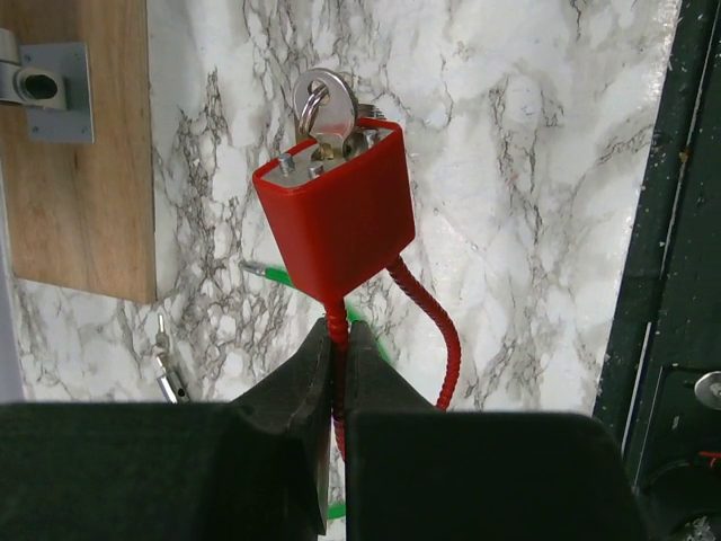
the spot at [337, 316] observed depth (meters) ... 0.110
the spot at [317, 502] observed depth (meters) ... 0.071
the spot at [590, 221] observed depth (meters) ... 0.338
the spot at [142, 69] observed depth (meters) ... 0.439
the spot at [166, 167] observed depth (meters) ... 0.461
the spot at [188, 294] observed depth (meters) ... 0.483
